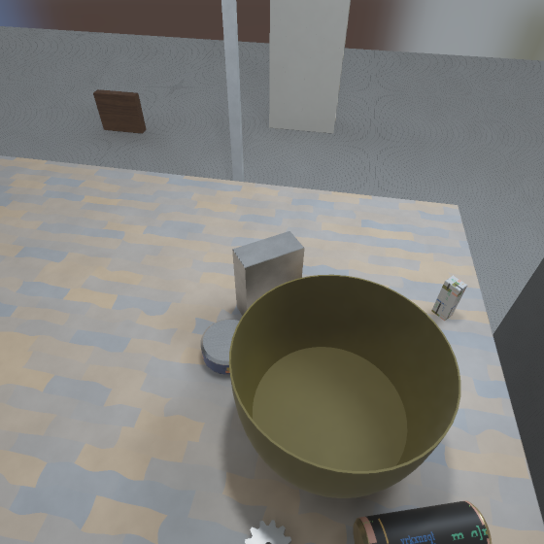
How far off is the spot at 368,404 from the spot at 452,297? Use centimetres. 22.9 cm.
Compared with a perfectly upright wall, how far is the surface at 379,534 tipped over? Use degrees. 82 degrees.
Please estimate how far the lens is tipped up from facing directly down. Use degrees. 46 degrees.
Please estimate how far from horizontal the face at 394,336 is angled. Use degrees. 82 degrees.
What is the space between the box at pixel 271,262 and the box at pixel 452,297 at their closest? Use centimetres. 23.0 cm.
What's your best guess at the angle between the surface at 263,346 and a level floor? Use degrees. 77 degrees.
